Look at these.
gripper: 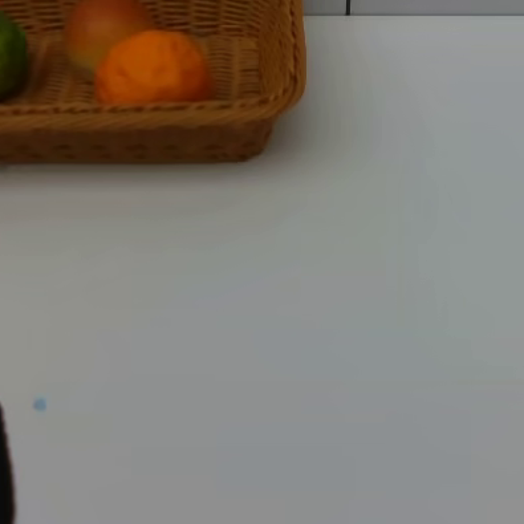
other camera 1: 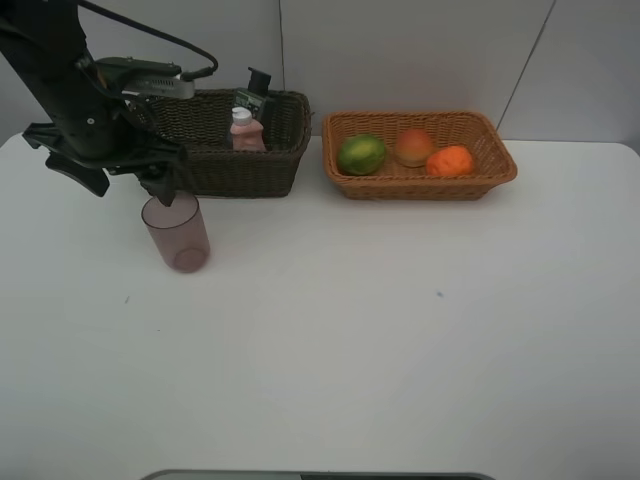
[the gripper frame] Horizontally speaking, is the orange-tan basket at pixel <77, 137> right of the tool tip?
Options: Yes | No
No

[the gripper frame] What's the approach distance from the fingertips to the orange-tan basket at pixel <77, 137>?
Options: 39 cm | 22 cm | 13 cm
39 cm

